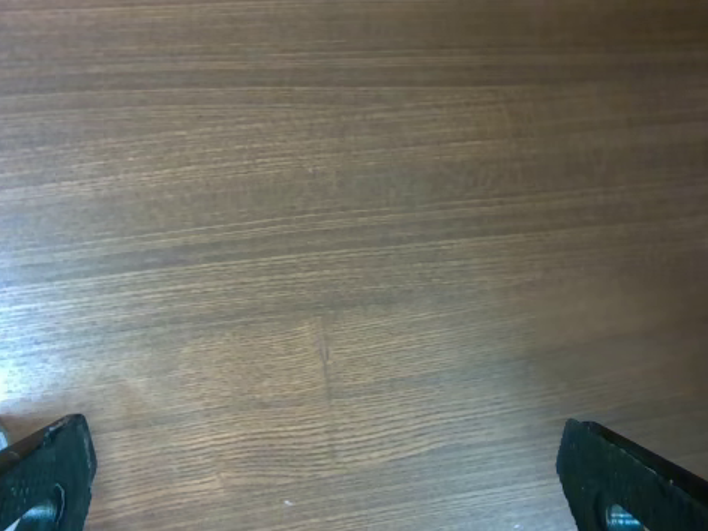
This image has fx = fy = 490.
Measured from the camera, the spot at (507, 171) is 37.3 cm away.
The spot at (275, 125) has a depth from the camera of 35.1 cm.
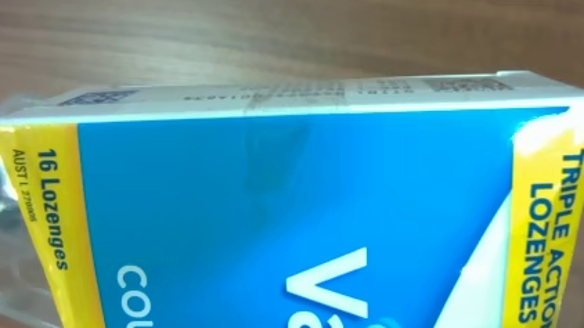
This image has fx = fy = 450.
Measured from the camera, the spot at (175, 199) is 6.2 cm away.
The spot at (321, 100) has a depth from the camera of 6.1 cm.
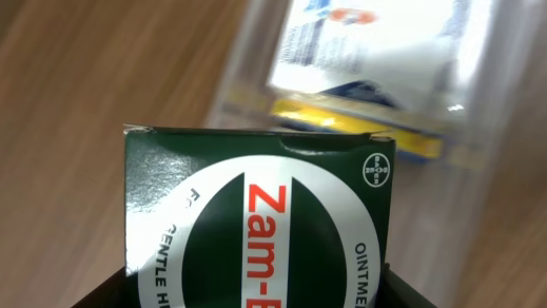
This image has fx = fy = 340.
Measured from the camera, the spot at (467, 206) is 23.4 cm away.
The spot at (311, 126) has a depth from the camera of 22.7 cm.
